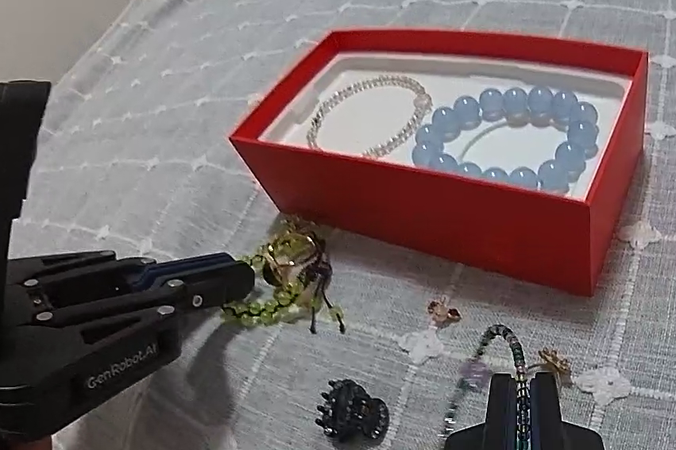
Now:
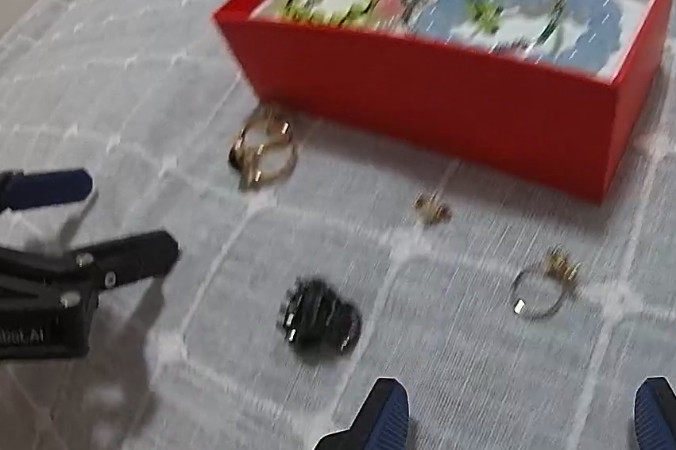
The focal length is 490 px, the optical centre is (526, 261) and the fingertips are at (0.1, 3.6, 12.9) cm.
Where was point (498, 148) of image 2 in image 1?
[496, 255]
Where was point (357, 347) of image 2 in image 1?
[386, 437]
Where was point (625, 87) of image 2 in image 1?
[599, 200]
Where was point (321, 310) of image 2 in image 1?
[354, 406]
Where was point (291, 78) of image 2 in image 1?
[306, 193]
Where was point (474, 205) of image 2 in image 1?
[479, 307]
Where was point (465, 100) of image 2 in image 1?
[463, 217]
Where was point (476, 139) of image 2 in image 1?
[476, 248]
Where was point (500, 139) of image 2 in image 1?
[497, 247]
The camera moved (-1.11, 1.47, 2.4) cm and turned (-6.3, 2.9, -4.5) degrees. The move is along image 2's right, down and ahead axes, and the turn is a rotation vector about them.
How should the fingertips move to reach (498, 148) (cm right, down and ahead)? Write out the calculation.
Match in image 1: (496, 255)
Lens distortion: small
Without the rotation = (496, 255) rotated by (6.3, -2.9, 4.5) degrees = (473, 197)
Shift in y = 197 - 148 = 49 px
Pixels from centre = 197 - 261 = -64 px
Depth = (focal length * move down - pixels from centre * move ahead) / shift = (490 * 1.47 - (-64) * 2.4) / 49 = (720.3 - (-153.6)) / 49 = 873.9 / 49 = 17.8 cm
Right of the camera = (x - centre x) * depth / focal length = (498 - 526) * 17.8 / 490 = -1.0 cm
Down from the camera = (y - centre y) * depth / focal length = (148 - 261) * 17.8 / 490 = -4.1 cm
Offset = (right, down, depth) - fingertips = (-1.0, -4.1, 17.8) - (0.1, 3.6, 12.9) = (-1.1, -7.7, 4.9) cm
Is that point where the fingertips would close? no
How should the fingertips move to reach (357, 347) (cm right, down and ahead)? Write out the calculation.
Match in image 1: (386, 437)
Lens distortion: too large to triangulate
Estimated depth ~ 14.8 cm
Right of the camera ~ -5.4 cm
Down from the camera ~ 2.7 cm
Offset = (right, down, depth) - fingertips = (-5.4, 2.7, 14.8) - (0.1, 3.6, 12.9) = (-5.5, -0.9, 1.9) cm
Is that point where the fingertips would close? no
